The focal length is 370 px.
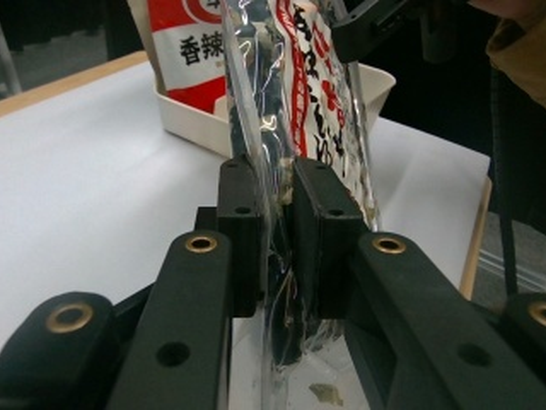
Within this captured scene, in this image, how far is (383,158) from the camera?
44.8 centimetres

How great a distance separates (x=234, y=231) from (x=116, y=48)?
156.1 centimetres

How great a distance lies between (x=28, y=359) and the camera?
0.161 ft

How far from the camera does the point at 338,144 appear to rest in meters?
0.167

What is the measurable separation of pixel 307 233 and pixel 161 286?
4.0cm

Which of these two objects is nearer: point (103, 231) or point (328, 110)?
point (328, 110)

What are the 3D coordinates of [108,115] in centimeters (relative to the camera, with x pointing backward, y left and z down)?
(-44.5, 20.4, -11.1)

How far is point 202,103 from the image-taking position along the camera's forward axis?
403 mm

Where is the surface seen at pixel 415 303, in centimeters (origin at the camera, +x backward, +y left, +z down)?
(-6.3, -2.4, 1.6)

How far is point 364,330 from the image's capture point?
0.267ft

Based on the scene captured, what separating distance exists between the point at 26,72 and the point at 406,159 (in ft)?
7.108

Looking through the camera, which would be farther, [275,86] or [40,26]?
[40,26]

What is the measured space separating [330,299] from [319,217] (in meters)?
0.021

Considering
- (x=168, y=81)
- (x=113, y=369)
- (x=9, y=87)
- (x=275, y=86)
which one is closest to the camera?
(x=113, y=369)

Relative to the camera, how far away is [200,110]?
0.404 metres

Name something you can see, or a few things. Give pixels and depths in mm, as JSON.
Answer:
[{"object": "red bag", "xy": [186, 43], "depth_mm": 371}, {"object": "tray", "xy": [186, 120], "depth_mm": 392}]

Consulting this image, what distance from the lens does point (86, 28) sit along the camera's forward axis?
7.488ft

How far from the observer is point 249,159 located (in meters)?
0.120
